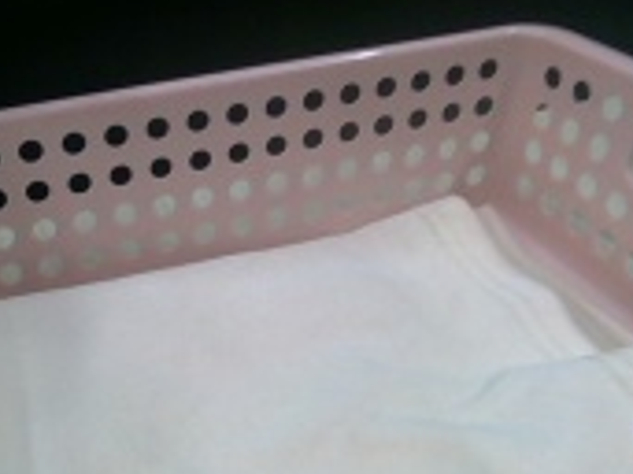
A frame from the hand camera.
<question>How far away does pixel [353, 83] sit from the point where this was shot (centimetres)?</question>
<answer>31 cm</answer>
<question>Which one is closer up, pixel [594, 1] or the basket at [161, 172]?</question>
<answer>The basket at [161, 172]</answer>
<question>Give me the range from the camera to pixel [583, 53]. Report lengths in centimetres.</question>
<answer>31 cm</answer>
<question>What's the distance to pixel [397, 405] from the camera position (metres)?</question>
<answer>0.26 m</answer>
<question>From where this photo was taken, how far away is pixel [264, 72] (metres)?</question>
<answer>0.29 m</answer>
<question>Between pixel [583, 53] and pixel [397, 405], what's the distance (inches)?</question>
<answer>6 in</answer>
